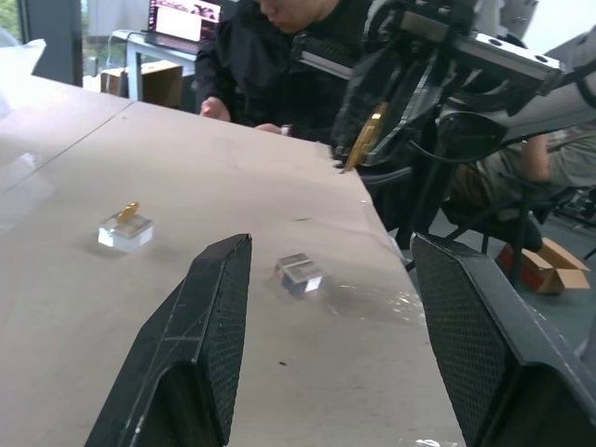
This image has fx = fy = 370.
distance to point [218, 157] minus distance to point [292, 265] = 18.9 cm
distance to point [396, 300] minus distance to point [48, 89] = -21.3 cm
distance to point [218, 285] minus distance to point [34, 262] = -18.4 cm
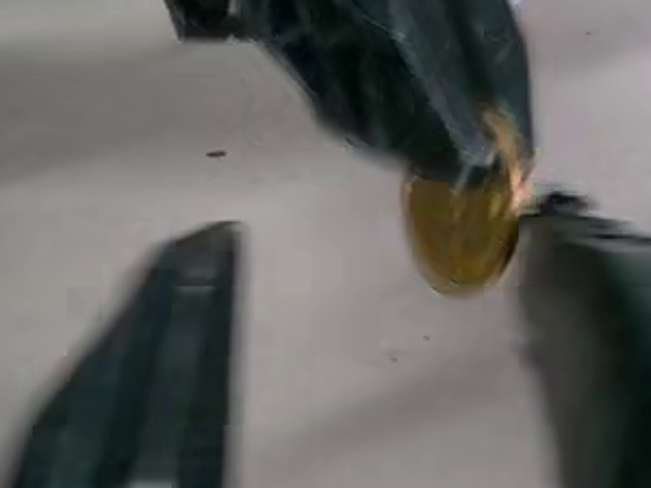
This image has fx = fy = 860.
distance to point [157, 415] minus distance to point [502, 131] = -3.1 cm
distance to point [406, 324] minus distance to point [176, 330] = 19.4 cm
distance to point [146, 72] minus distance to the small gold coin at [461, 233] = 23.2 cm
